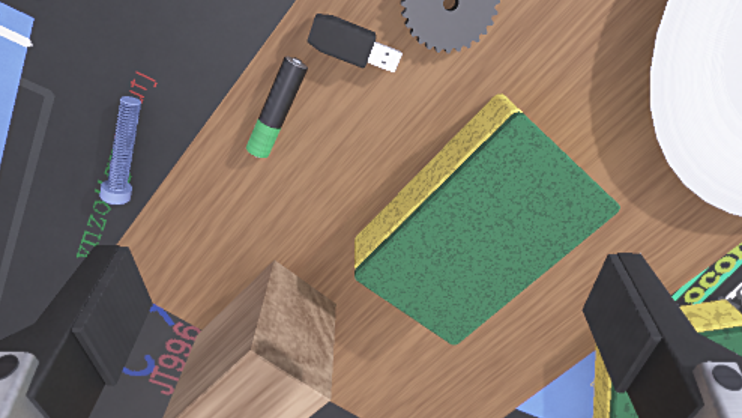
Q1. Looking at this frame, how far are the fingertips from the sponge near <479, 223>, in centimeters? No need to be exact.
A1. 10

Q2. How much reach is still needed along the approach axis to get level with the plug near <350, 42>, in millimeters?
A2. 104

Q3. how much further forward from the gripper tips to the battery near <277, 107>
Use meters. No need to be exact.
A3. 0.10

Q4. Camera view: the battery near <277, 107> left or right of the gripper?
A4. left

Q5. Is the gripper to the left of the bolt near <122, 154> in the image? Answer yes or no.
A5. no

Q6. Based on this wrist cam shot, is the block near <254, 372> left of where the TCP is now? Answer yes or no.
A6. yes

